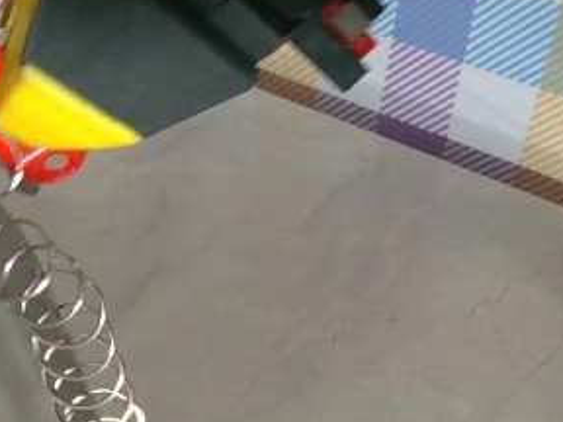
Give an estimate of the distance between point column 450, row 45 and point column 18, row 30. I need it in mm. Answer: 679 millimetres
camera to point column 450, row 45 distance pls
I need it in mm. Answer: 818 millimetres
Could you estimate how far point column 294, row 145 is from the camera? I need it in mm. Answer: 774 millimetres
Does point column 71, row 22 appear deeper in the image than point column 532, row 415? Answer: No
